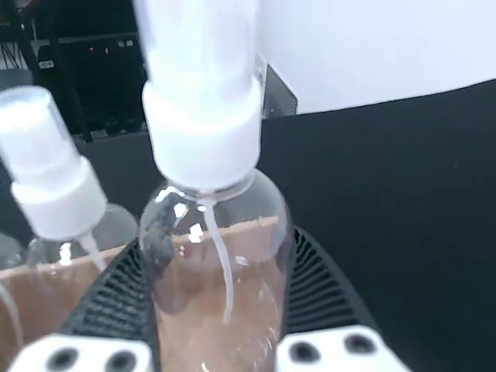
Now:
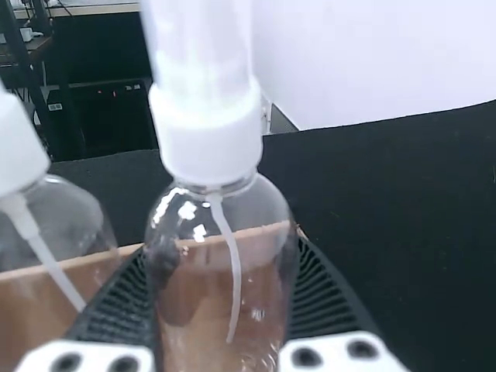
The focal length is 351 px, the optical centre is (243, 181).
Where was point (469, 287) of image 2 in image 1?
[419, 268]
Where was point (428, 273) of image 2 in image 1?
[386, 257]
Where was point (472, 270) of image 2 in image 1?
[423, 254]
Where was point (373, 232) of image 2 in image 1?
[345, 223]
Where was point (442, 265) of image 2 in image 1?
[399, 250]
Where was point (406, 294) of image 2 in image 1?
[367, 274]
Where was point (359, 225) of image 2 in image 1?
[333, 218]
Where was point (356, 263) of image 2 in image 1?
[329, 249]
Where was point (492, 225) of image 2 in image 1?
[446, 216]
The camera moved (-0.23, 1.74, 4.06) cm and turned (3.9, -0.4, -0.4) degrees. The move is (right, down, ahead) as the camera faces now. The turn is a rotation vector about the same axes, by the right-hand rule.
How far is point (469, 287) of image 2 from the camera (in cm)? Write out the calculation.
Same point in image 1: (419, 268)
Lens distortion: small
With the camera's turn undone = (419, 268) rotated by (-3.9, 0.4, 0.4) degrees = (425, 295)
Disparity in x = 425 - 469 = -44 px
Pixels from centre = 425 - 243 = 182 px
Depth = (focal length × move right - pixels from centre × move ahead) / disparity = (351 × (-0.23) - 182 × 4.06) / (-44) = (-80.73 - 738.92) / (-44) = -819.65 / (-44) = 18.6 cm
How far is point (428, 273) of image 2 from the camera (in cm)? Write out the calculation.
Same point in image 1: (386, 257)
Lens distortion: small
With the camera's turn undone = (386, 257) rotated by (-3.9, 0.4, 0.4) degrees = (391, 284)
Disparity in x = 391 - 428 = -37 px
Pixels from centre = 391 - 243 = 148 px
Depth = (focal length × move right - pixels from centre × move ahead) / disparity = (351 × (-0.23) - 148 × 4.06) / (-37) = (-80.73 - 600.88) / (-37) = -681.61 / (-37) = 18.4 cm
